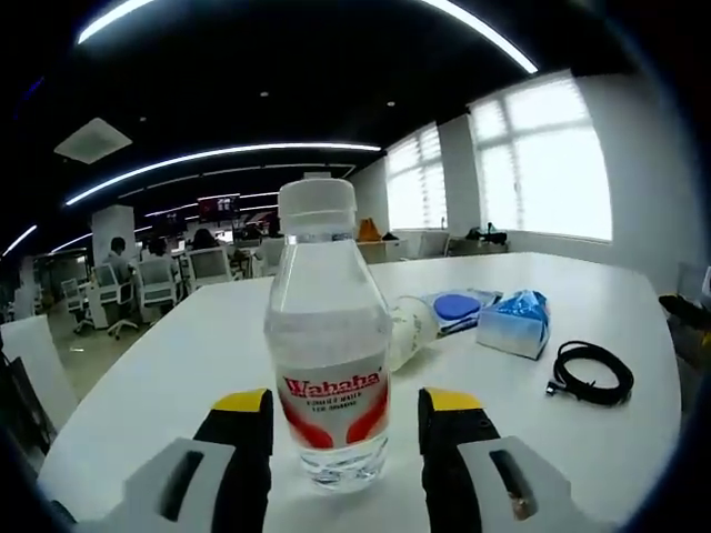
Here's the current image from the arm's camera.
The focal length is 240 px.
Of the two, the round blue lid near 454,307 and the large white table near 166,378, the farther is the round blue lid.
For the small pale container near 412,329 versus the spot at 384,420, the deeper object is the small pale container near 412,329.
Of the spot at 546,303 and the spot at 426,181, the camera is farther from the spot at 426,181.
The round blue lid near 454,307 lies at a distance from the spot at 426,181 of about 364.9 cm.
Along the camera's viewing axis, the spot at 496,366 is 23.3 cm out.
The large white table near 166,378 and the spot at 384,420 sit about 30.4 cm from each other.
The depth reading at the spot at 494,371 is 22.5 cm.
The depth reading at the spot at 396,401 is 20.6 cm.
